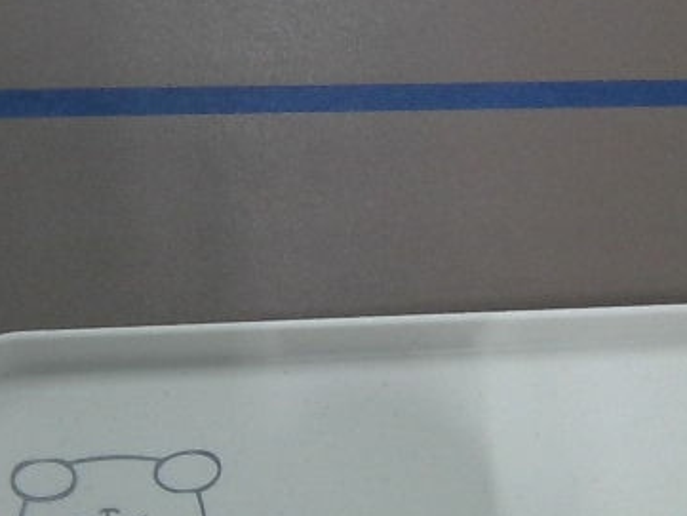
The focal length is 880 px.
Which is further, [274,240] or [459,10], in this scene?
[459,10]

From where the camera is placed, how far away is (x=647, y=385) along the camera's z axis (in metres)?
0.281

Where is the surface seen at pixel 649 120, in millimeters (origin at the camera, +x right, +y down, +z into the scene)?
(106, -47, 312)

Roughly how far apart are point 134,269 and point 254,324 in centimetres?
4.3

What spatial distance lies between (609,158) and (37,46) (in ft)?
0.645

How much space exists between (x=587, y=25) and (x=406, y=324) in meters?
0.131

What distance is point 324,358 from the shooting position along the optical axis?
0.270 m

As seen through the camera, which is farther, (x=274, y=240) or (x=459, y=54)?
(x=459, y=54)

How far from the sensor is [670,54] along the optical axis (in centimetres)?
32.1

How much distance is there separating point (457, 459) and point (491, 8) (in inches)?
6.24

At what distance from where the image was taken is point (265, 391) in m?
0.265

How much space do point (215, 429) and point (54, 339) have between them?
55mm

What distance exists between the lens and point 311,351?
26.9cm

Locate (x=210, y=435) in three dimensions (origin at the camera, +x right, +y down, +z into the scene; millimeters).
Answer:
(-40, 53, 259)

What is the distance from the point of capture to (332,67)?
0.996ft

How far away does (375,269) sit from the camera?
0.933 feet

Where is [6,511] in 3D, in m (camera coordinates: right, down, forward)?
(-0.097, 0.073, 0.245)

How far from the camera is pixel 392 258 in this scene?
0.938 ft

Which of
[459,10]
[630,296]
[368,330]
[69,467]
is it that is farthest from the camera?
[459,10]

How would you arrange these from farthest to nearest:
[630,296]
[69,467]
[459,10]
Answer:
[459,10]
[630,296]
[69,467]

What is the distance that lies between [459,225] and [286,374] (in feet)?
0.251

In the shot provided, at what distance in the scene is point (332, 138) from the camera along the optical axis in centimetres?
29.6
